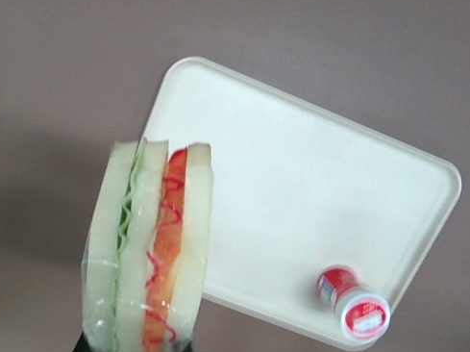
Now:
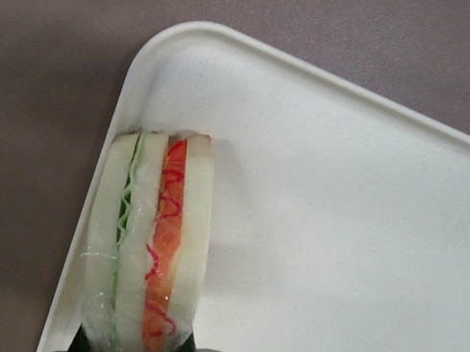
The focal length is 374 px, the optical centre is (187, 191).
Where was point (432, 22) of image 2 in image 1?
[286, 64]
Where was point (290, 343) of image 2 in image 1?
[241, 213]
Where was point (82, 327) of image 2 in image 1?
on the gripper
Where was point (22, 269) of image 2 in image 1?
hidden
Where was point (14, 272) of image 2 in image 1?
hidden
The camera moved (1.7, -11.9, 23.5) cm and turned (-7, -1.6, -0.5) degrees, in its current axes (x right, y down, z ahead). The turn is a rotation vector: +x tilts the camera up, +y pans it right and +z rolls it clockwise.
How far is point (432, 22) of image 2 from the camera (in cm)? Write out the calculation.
In image 1: (286, 64)
Lens distortion: small
With the camera's turn undone = (286, 64) rotated by (7, 1.6, 0.5) degrees = (304, 10)
Disparity in x = 304 - 432 = -128 px
Pixels from centre = 304 - 187 = 117 px
Depth = (focal length · move right - pixels from centre · move ahead) / disparity = (374 · 1.7 - 117 · 23.5) / (-128) = (635.8 - 2749.5) / (-128) = -2113.7 / (-128) = 16.5 cm
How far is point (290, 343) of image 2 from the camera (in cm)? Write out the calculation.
In image 1: (241, 213)
Lens distortion: small
With the camera's turn undone = (241, 213) rotated by (7, 1.6, 0.5) degrees = (252, 168)
Disparity in y = 168 - 343 = -175 px
Pixels from centre = 168 - 191 = -23 px
Depth = (focal length · move down - pixels from centre · move ahead) / disparity = (374 · (-11.9) - (-23) · 23.5) / (-175) = (-4450.6 - (-540.5)) / (-175) = -3910.1 / (-175) = 22.3 cm
